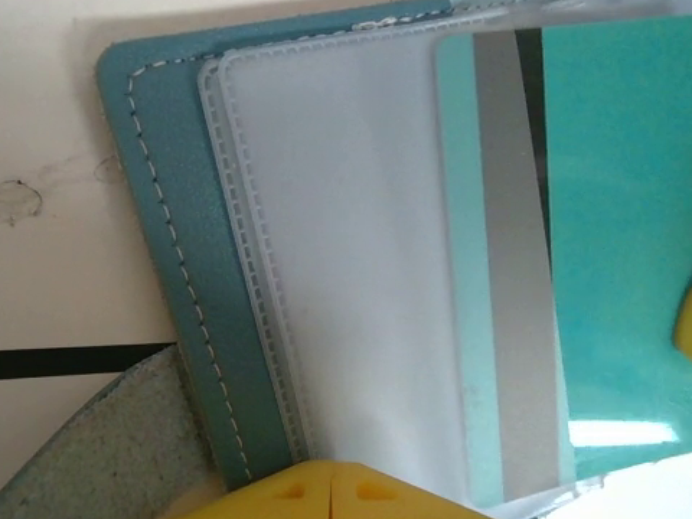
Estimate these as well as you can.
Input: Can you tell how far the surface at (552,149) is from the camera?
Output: Somewhere near 99 millimetres.
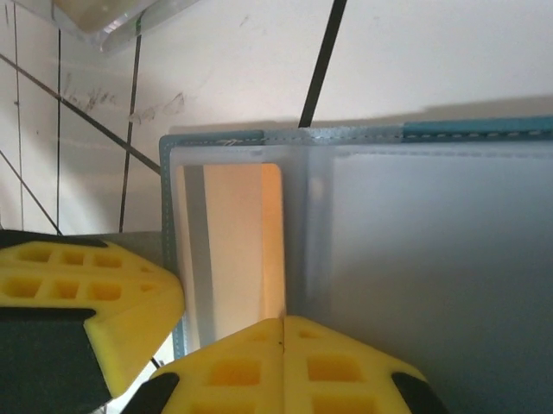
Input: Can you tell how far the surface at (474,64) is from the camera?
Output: Somewhere near 66 millimetres.
